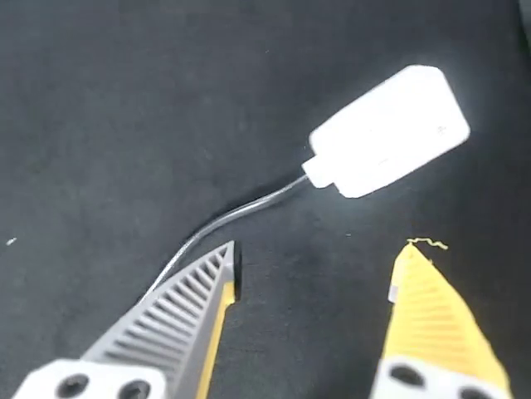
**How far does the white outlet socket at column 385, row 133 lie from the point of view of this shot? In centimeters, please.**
The white outlet socket at column 385, row 133 sits about 13.2 cm away.

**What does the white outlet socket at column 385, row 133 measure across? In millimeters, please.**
Just about 33 mm.

